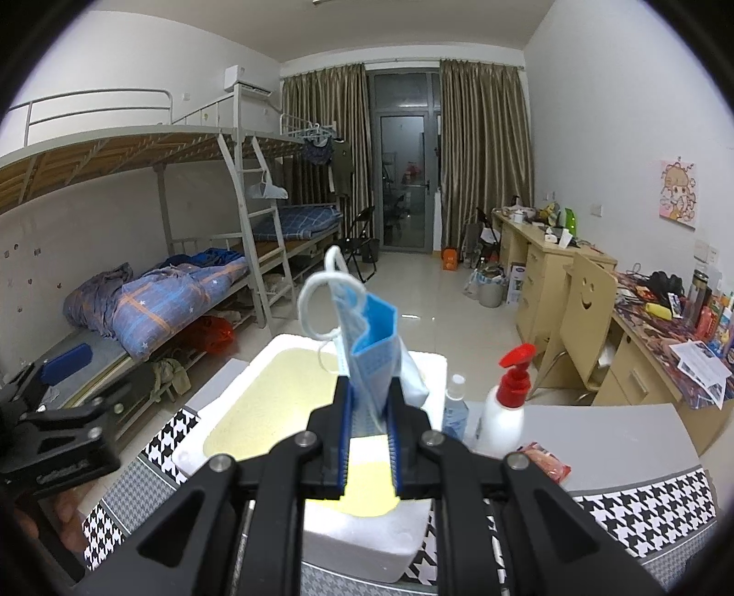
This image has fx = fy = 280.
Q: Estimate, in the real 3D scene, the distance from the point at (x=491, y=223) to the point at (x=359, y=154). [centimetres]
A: About 190.0 centimetres.
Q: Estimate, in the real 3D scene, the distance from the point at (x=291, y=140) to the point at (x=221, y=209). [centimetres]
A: About 110.9 centimetres.
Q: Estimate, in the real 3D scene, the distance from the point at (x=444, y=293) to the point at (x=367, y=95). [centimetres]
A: About 278.8 centimetres.
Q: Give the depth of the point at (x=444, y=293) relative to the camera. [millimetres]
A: The point at (x=444, y=293) sits about 2638 millimetres away.
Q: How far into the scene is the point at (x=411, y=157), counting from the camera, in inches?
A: The depth is 130.6 inches.
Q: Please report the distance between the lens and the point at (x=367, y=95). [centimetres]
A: It's 290.2 centimetres away.
